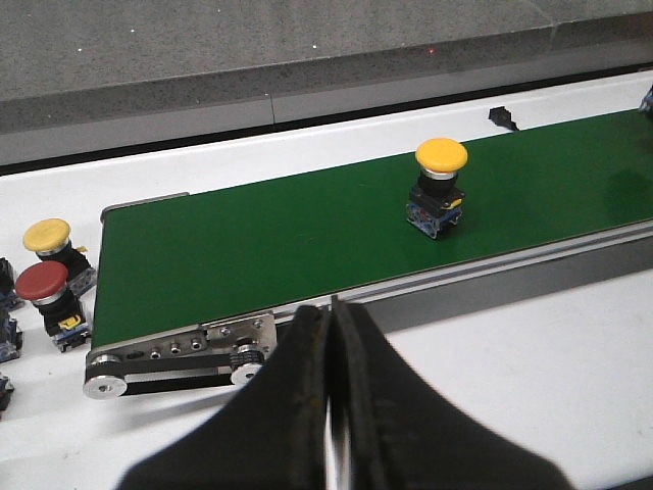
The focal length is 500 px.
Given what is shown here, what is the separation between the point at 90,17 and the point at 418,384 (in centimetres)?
78.5

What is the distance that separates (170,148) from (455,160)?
41.0cm

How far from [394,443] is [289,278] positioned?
329 mm

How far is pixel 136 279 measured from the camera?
1.302 ft

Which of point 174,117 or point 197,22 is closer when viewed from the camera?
point 174,117

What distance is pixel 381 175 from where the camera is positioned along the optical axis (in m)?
0.476

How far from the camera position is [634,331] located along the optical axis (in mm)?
423

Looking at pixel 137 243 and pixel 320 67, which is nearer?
pixel 137 243

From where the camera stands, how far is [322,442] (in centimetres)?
7.3

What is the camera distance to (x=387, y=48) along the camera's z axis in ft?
1.996

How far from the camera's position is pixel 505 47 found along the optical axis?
0.642 m

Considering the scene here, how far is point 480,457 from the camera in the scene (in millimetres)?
61

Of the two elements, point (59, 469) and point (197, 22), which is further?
point (197, 22)

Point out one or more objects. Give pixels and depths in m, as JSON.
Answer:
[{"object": "spare red button", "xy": [47, 295], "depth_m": 0.387}, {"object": "spare yellow button", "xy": [51, 245], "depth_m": 0.427}]

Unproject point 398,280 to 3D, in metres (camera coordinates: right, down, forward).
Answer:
(0.055, 0.045, 0.386)

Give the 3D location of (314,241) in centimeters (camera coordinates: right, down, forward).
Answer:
(-1.1, 1.6, 41.8)

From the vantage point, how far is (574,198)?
44.1cm

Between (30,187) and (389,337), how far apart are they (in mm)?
457
